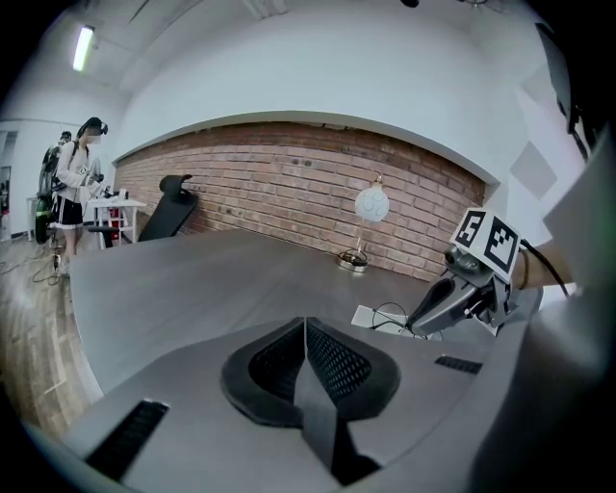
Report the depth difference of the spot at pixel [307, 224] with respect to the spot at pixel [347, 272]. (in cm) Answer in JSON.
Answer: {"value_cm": 21.8}
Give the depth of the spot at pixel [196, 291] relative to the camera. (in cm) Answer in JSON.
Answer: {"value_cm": 23.8}
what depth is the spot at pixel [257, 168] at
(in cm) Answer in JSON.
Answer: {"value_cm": 78.4}
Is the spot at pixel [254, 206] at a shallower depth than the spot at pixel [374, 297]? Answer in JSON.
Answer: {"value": false}
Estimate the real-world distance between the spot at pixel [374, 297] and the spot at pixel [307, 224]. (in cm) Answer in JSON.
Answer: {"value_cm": 50.7}
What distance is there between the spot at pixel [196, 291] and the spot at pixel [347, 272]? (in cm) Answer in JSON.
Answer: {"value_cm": 49.7}
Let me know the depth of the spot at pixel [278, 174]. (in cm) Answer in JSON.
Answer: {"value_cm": 76.4}
